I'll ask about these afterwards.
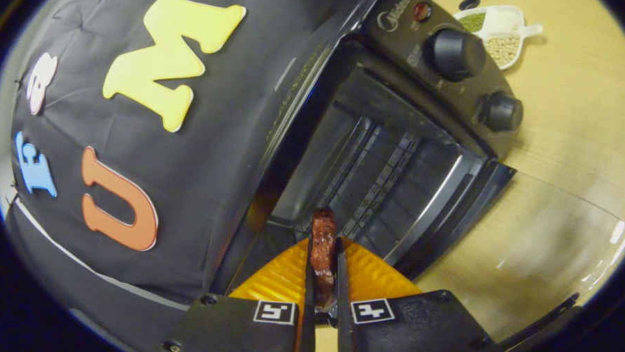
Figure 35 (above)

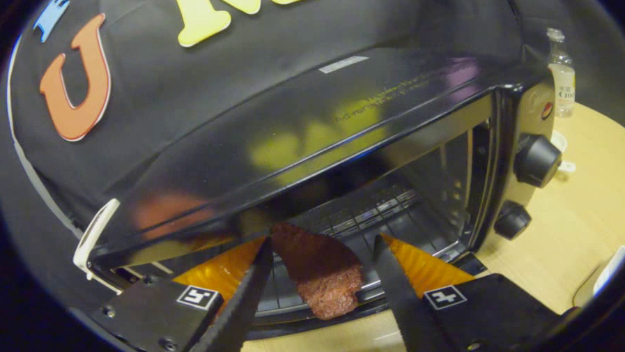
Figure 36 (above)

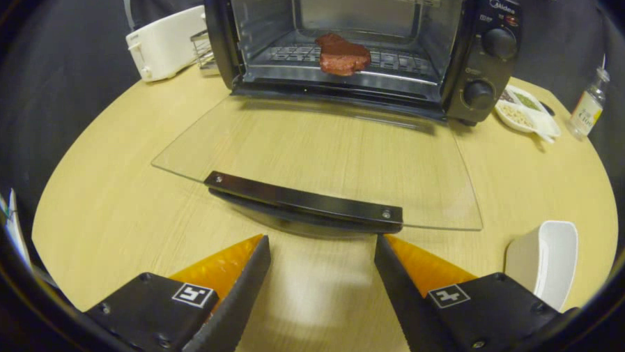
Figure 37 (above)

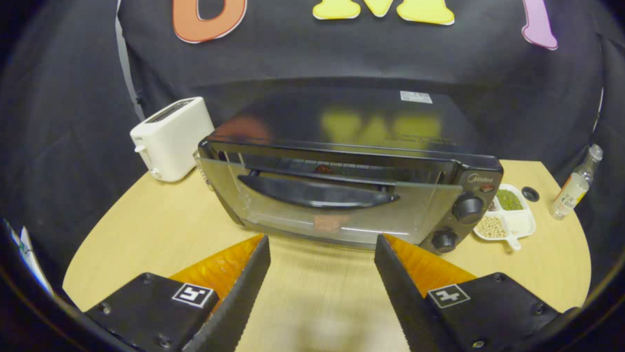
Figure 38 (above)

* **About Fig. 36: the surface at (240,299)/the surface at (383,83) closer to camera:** the surface at (240,299)
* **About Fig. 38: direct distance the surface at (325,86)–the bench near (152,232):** 0.575 metres
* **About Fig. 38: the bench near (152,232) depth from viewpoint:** 0.355 metres
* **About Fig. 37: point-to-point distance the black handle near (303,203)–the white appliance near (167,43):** 0.488 metres
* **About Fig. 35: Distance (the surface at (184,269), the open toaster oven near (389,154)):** 0.683 metres
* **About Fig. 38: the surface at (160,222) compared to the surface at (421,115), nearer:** the surface at (421,115)
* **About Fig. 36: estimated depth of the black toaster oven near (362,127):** 0.082 metres
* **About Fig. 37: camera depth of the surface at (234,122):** 0.264 metres
